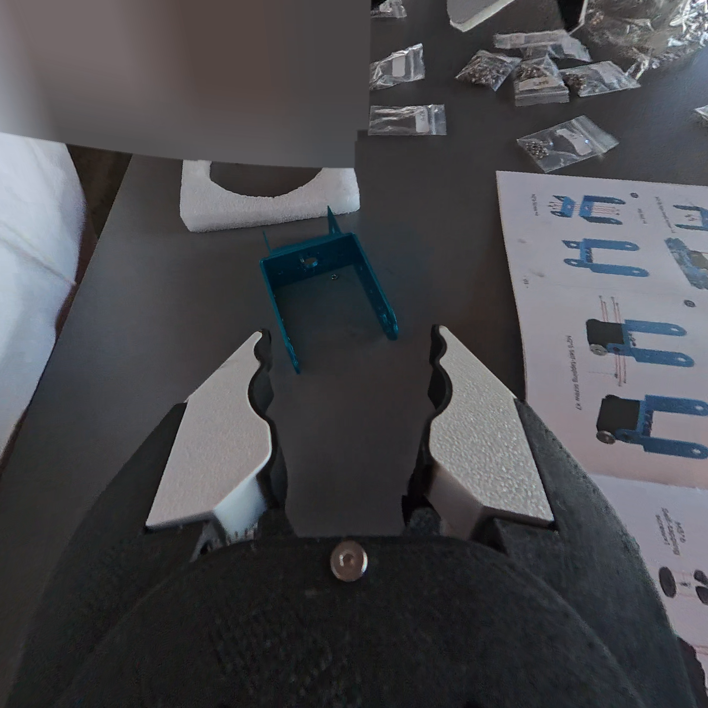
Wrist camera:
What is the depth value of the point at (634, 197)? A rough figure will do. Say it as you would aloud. twenty-one centimetres
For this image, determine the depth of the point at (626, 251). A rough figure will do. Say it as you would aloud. nineteen centimetres
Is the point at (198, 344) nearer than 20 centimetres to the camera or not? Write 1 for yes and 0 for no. 1
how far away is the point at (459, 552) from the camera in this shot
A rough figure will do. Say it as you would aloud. five centimetres
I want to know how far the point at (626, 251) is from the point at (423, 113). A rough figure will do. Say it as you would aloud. eighteen centimetres
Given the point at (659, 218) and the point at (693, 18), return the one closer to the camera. the point at (659, 218)
